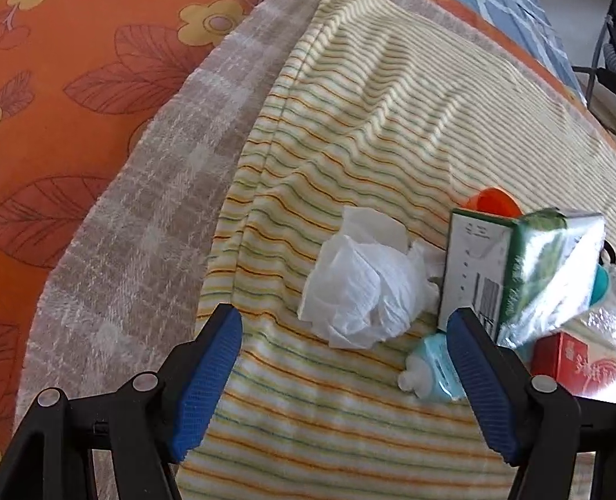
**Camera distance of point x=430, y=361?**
The range from the camera to point x=430, y=361 is 5.9 inches.

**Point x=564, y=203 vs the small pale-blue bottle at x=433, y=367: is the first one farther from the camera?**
yes

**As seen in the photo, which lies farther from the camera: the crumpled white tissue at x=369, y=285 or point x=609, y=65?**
As for the crumpled white tissue at x=369, y=285 and point x=609, y=65, the farther away is point x=609, y=65.

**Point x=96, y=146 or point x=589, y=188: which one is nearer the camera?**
Of point x=96, y=146 and point x=589, y=188, the one in front from the camera's view is point x=96, y=146.

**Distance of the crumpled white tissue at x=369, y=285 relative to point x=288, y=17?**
The estimated distance from the crumpled white tissue at x=369, y=285 to point x=288, y=17 is 8.6 inches.

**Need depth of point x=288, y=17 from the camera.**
The camera's distance to point x=288, y=17 comes out to 9.1 inches.

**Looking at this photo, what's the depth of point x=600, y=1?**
Point x=600, y=1 sits 36.0 inches from the camera.

